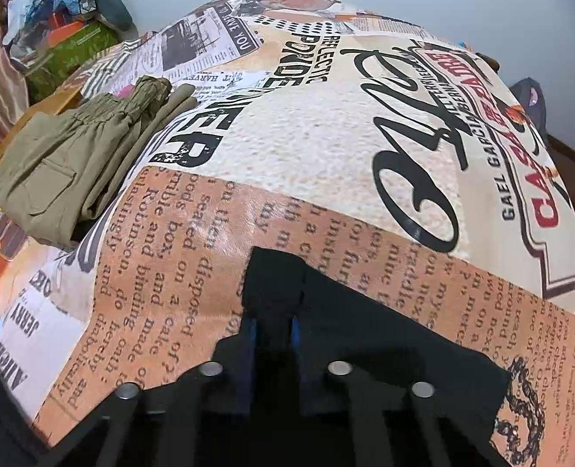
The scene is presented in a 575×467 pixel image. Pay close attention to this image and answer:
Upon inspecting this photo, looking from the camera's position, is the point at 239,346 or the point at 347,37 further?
the point at 347,37

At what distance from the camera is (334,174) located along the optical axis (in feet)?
0.449

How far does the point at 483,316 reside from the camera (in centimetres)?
11.7

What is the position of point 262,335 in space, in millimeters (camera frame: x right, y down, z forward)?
(-9, 40, 101)

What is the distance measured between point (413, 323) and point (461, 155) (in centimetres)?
11.6

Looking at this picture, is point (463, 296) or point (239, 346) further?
point (463, 296)

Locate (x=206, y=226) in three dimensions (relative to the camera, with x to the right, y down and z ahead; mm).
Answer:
(-40, -4, 128)

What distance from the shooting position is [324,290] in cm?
11.5

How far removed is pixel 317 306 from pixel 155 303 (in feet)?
0.254

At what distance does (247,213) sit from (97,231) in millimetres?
95

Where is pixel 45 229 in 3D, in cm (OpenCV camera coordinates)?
(-19.4, -0.7, 15.4)

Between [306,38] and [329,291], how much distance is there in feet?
1.169

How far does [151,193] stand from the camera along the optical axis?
0.136 m

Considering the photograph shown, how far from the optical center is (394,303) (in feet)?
0.385

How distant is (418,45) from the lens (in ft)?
0.864

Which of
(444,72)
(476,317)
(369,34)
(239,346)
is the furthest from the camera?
(369,34)

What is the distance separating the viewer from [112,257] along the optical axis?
0.414 feet

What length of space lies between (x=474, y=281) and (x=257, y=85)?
10.83 inches

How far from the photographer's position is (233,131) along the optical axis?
15.1 cm

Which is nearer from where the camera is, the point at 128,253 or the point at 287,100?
the point at 128,253

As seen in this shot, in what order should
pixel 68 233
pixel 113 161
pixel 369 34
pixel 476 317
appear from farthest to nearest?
pixel 369 34
pixel 113 161
pixel 68 233
pixel 476 317

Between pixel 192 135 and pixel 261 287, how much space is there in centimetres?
10.5

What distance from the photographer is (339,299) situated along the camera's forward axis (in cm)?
11.4
